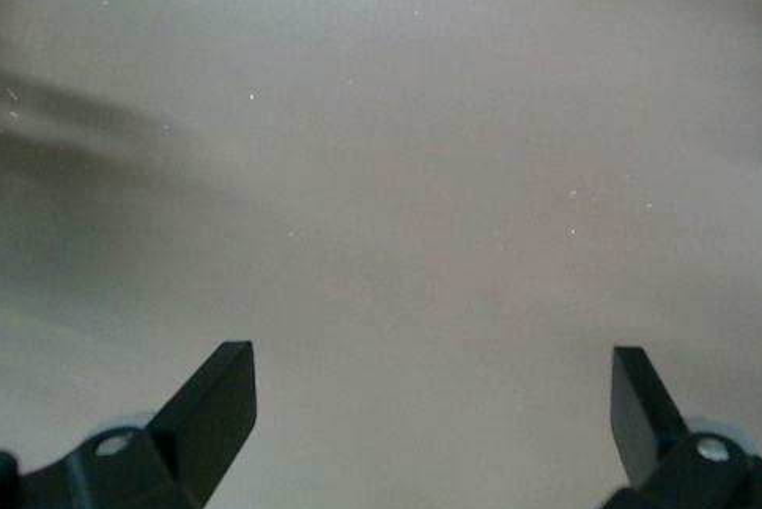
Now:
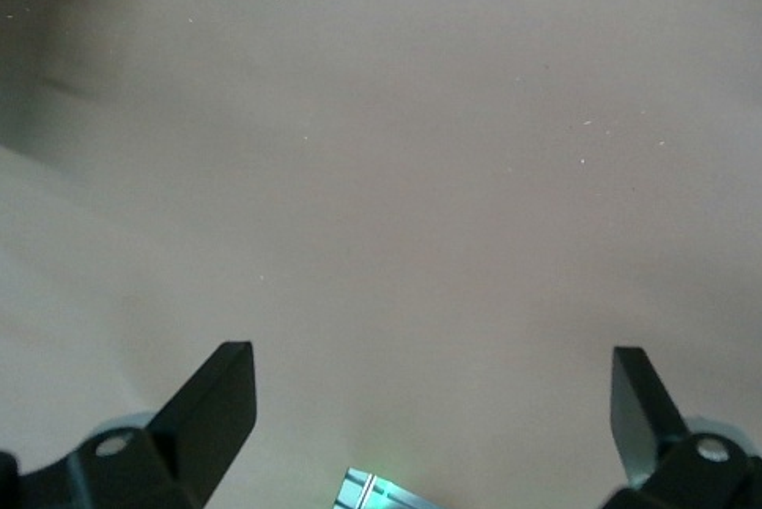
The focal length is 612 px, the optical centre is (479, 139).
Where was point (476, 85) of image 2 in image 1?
[458, 166]
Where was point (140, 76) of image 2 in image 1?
[119, 187]
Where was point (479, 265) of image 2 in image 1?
[479, 347]
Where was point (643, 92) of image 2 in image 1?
[624, 157]
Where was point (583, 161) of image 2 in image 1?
[573, 231]
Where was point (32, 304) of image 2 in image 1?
[17, 435]
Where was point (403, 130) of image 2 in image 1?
[389, 217]
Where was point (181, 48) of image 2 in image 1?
[159, 155]
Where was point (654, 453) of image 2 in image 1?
on the gripper
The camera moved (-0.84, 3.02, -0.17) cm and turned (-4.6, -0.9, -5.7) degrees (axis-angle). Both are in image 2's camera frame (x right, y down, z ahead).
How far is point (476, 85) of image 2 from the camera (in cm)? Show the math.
In image 1: (458, 166)
Lens distortion: small
Without the rotation = (458, 166) rotated by (4.6, 0.9, 5.7) degrees = (467, 115)
Shift in y = 115 - 85 = 30 px
Pixels from centre = 115 - 139 = -24 px
Depth = (focal length * move down - pixels from centre * move ahead) / shift = (612 * 3.02 - (-24) * (-0.17)) / 30 = (1848.24 - 4.08) / 30 = 1844.16 / 30 = 61.5 cm
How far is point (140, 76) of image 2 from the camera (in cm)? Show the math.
In image 1: (119, 187)
Lens distortion: small
Without the rotation = (119, 187) rotated by (4.6, 0.9, 5.7) degrees = (132, 103)
Shift in y = 103 - 76 = 27 px
Pixels from centre = 103 - 139 = -36 px
Depth = (focal length * move down - pixels from centre * move ahead) / shift = (612 * 3.02 - (-36) * (-0.17)) / 27 = (1848.24 - 6.12) / 27 = 1842.12 / 27 = 68.2 cm
